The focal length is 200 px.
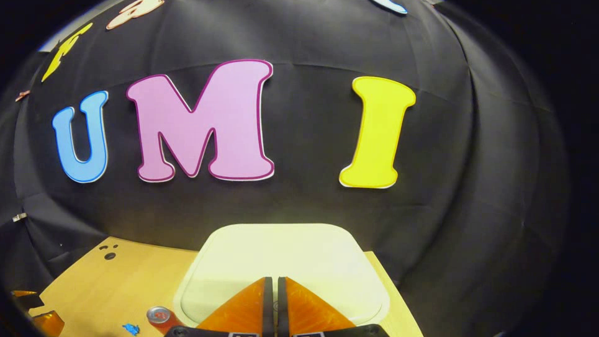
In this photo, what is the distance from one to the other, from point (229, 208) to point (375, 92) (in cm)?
46.3

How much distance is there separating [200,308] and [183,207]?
414 mm

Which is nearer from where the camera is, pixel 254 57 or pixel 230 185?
pixel 254 57

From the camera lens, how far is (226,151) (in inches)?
16.03

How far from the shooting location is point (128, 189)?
1.342 ft

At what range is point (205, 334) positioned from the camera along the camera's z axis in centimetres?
4.8

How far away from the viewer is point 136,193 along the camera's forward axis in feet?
1.37

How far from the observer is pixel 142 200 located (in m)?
0.43

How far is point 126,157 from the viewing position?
0.37 meters

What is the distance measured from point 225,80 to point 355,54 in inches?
11.29

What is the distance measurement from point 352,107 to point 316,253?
332mm

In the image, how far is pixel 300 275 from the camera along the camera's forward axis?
0.18m

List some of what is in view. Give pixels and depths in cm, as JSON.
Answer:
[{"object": "can", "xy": [161, 318], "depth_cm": 18.6}, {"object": "bin lid", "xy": [279, 256], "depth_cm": 21.5}]

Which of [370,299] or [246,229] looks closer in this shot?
[370,299]

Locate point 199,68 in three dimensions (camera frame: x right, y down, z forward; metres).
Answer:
(-0.199, -0.253, 0.337)

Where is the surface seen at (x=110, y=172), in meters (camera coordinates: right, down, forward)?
(-0.532, -0.014, 0.375)

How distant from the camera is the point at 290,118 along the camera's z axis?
39.9 centimetres

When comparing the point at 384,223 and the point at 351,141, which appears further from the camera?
the point at 384,223
